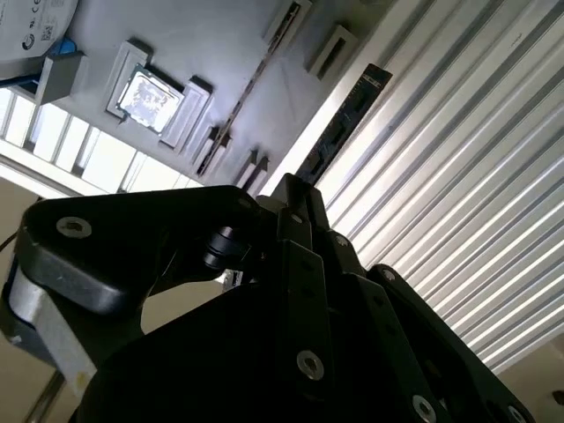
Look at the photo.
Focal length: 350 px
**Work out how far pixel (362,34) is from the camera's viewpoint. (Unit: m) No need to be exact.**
~0.24 m.

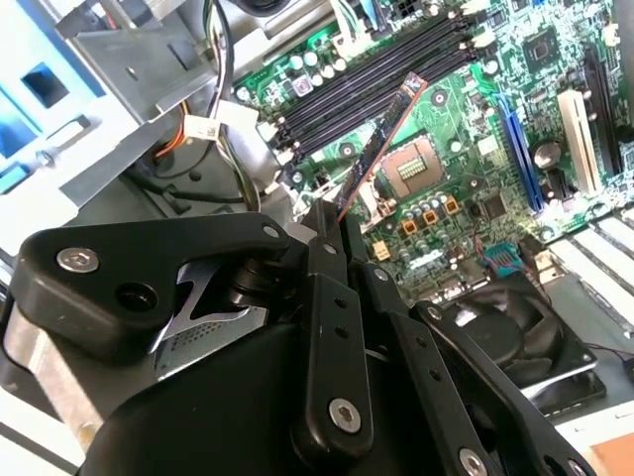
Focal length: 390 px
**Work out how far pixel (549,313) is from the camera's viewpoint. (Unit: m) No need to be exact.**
~0.26 m.

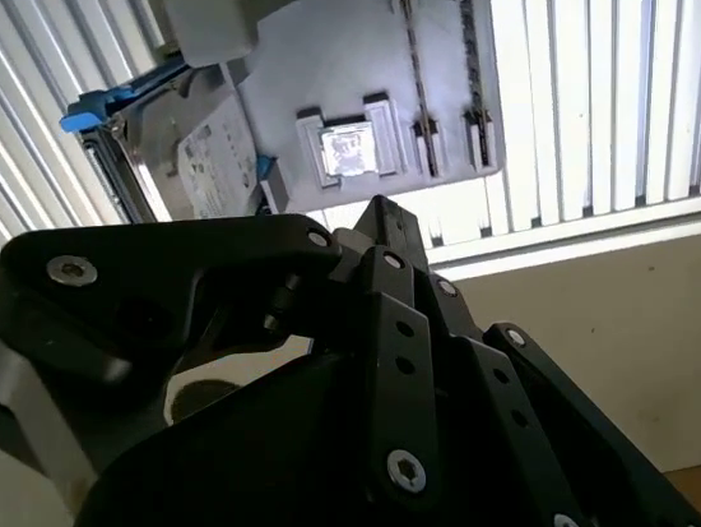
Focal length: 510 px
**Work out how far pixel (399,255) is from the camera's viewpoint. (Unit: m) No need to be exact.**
~0.13 m.

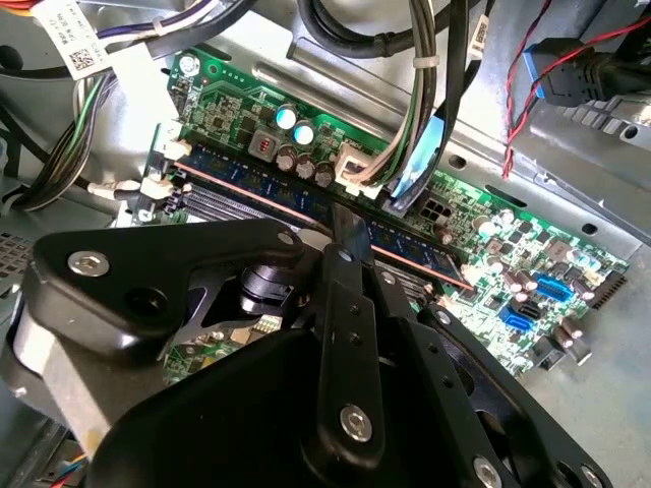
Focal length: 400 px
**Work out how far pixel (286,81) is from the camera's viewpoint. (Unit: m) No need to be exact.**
~0.17 m.

